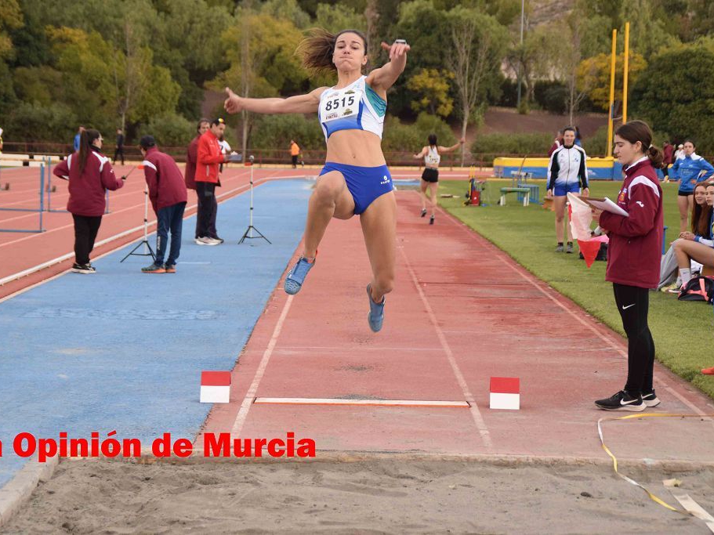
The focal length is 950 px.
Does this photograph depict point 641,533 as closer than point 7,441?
Yes

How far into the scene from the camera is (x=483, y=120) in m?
74.7

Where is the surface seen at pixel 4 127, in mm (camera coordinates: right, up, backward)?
(-23297, 9268, -62194)

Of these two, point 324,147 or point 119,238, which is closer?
point 119,238

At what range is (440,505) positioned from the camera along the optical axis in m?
4.80

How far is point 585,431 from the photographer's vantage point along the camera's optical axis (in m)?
6.11

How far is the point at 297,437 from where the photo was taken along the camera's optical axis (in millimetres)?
5842

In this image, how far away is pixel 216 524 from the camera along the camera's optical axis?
4.47 m

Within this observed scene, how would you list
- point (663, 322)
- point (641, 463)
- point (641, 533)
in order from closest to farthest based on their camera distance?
point (641, 533), point (641, 463), point (663, 322)

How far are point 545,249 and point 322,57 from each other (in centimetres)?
1100

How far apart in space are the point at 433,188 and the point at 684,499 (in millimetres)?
17520

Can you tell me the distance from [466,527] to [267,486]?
1.12 m

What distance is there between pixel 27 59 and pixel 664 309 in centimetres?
6948

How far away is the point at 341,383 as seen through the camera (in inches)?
287

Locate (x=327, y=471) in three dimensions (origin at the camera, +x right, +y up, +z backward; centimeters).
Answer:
(-17, -114, -528)

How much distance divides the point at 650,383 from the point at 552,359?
162 cm

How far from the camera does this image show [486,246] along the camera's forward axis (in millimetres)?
17791

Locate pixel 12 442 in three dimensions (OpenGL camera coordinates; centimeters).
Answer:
(-205, -104, -561)

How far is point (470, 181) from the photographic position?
94.7 ft

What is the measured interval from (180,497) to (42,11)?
78310mm

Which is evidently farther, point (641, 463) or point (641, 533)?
point (641, 463)

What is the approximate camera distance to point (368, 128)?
20.6 feet

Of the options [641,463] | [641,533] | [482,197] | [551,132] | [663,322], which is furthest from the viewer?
[551,132]
